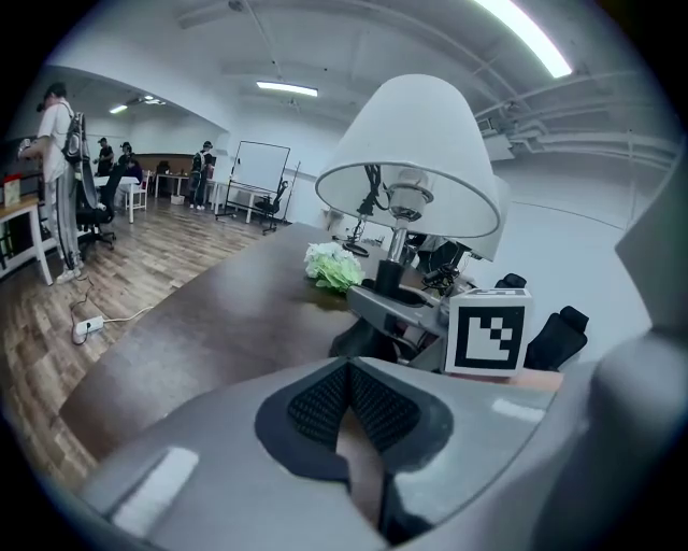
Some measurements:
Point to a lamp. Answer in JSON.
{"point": [415, 151]}
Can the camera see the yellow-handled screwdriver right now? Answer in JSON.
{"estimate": false}
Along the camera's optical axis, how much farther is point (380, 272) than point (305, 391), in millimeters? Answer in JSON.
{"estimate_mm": 127}
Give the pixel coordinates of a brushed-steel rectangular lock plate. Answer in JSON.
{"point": null}
